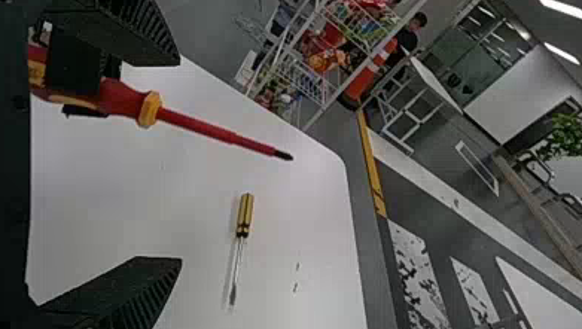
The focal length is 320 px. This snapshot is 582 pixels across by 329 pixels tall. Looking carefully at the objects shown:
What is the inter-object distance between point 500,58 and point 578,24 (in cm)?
163.7

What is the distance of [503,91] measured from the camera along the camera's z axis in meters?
7.42

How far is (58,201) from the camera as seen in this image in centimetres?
36.0

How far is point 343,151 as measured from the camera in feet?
8.92

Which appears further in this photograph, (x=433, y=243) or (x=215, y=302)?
(x=433, y=243)

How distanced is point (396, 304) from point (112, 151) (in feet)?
5.82

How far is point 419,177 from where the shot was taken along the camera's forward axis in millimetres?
3362

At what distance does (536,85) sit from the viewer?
7.21 meters

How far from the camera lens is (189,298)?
0.38 meters

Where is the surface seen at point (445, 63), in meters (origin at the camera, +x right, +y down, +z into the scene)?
(3.650, -2.389, 7.434)

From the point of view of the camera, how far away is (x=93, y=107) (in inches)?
8.12

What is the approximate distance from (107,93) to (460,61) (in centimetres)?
854.6

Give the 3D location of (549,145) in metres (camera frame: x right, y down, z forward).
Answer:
(5.302, -0.396, 6.387)

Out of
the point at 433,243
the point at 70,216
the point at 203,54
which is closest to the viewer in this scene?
the point at 70,216

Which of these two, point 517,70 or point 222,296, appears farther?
point 517,70

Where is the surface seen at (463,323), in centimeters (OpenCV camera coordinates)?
(109.2, 100.9, 201.0)

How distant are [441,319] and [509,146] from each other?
24.970 ft

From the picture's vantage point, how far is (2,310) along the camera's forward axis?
8.4cm

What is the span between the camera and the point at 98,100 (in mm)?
203

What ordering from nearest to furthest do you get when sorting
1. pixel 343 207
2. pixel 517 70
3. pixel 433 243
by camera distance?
pixel 343 207 → pixel 433 243 → pixel 517 70

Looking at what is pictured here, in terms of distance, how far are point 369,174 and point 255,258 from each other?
2.33 meters

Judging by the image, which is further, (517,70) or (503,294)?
(517,70)

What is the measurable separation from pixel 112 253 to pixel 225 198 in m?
0.18
